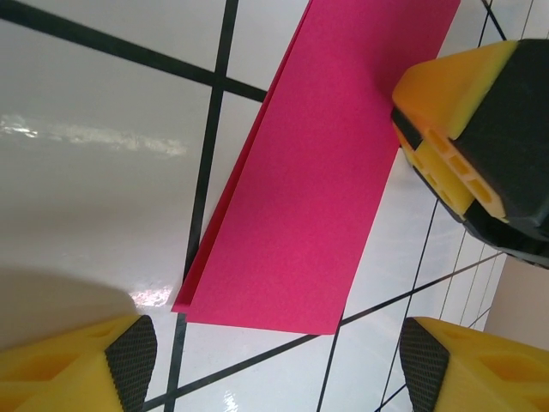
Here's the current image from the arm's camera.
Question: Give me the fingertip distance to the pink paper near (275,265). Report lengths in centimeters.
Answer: About 3.9 cm

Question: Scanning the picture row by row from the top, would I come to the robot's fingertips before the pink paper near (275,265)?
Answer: No

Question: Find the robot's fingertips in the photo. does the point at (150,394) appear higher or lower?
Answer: Lower

